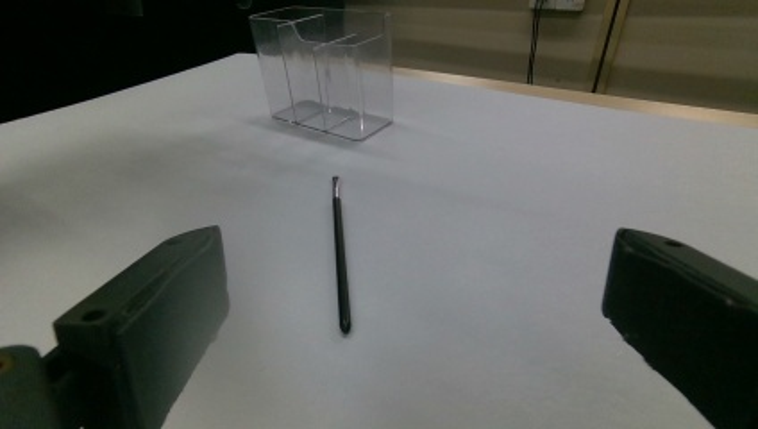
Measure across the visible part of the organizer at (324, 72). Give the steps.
Physical size ≈ 13.1 cm
Opposite edges: (261, 74), (392, 74)
Size in pixels = 392 - 261 = 131 px
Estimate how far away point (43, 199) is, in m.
0.309
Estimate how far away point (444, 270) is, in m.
0.218
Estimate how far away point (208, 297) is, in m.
0.079
